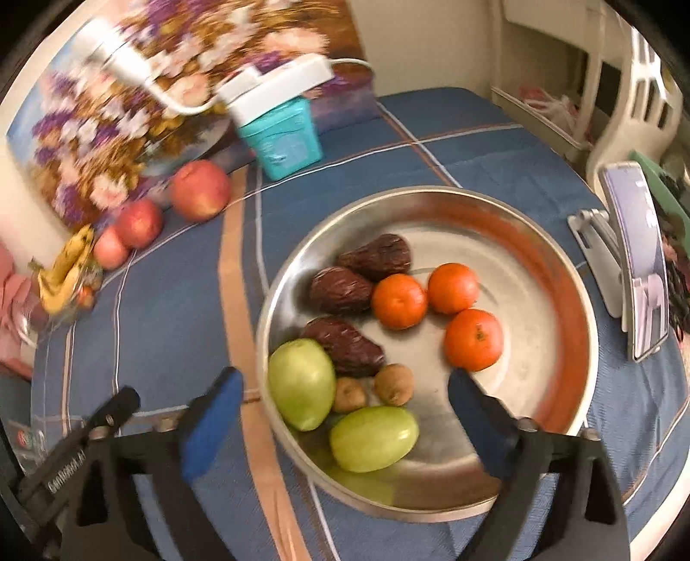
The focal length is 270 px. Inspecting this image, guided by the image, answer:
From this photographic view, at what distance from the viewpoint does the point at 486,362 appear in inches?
5.20

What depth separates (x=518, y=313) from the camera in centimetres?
16.1

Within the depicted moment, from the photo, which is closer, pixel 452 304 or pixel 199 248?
pixel 452 304

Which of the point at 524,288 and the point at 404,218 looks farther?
the point at 404,218

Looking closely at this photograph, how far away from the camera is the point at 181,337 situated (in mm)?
215

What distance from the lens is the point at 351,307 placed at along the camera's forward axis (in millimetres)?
173

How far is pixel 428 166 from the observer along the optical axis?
240 millimetres

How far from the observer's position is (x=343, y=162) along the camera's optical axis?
0.268m

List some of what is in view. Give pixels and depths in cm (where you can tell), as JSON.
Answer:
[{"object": "steel bowl", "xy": [556, 276], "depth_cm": 14.2}, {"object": "stand", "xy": [638, 263]}]

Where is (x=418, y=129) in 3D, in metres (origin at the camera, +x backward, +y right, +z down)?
(-0.276, 0.094, -0.210)

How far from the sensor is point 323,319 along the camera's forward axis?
168 mm

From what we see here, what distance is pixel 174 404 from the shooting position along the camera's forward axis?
0.189 metres

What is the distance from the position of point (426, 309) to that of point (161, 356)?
9.61 inches

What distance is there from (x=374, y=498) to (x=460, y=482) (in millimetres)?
52

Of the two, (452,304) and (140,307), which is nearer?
(452,304)

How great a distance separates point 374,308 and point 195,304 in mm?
171

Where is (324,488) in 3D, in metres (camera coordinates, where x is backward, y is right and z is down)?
(-0.116, -0.010, 0.104)

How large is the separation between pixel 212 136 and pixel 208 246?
6.46 inches
